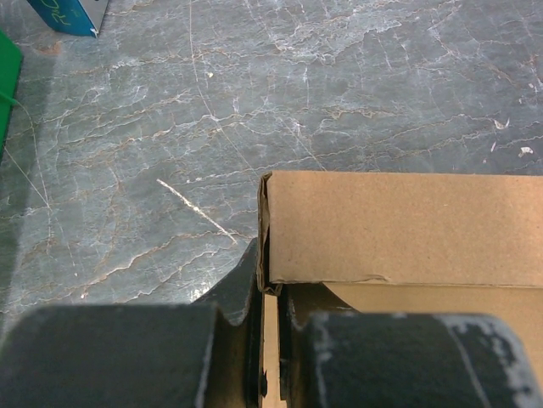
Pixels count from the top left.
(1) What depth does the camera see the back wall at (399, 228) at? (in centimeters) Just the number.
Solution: 8.3
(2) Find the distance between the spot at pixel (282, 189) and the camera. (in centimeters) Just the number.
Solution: 8.8
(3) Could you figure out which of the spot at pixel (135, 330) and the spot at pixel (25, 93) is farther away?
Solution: spot at pixel (25, 93)
